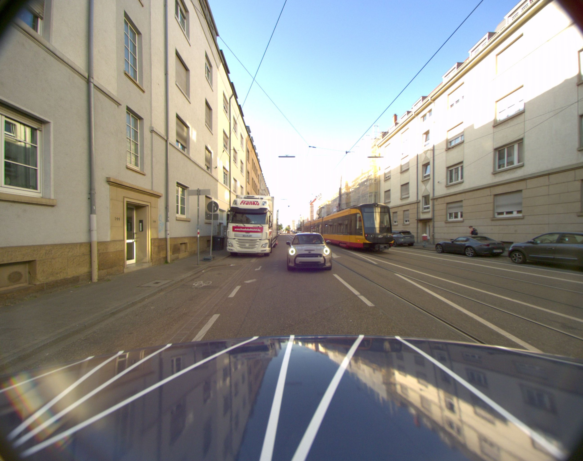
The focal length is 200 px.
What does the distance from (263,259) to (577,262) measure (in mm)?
13073

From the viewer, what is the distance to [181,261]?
10.4 metres

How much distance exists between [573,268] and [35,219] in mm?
16679

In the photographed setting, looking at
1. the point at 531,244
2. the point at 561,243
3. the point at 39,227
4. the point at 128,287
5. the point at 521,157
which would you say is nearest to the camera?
the point at 39,227

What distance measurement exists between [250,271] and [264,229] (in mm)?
3398

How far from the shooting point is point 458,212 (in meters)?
17.5

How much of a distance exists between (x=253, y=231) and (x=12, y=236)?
8093 millimetres

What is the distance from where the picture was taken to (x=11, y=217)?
13.0 feet

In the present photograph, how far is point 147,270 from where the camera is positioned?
25.7ft

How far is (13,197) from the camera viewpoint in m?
4.14

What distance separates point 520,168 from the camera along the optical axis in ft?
41.8

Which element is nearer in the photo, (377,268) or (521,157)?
(377,268)

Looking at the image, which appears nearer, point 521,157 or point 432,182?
point 521,157

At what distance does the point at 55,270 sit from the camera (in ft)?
15.4

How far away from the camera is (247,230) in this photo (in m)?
11.4

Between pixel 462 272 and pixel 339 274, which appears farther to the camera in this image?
pixel 462 272

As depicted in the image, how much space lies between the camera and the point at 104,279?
19.6ft

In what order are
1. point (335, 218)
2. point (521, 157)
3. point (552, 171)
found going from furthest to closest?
1. point (335, 218)
2. point (521, 157)
3. point (552, 171)

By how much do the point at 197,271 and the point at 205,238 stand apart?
20.6ft

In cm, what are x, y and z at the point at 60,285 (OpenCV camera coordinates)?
(-544, 124, 480)

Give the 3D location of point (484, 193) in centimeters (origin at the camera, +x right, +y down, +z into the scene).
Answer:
(1406, -288, 1504)

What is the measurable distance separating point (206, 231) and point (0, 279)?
10102 mm

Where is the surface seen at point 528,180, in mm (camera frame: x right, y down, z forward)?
(14145, -3148, 12264)
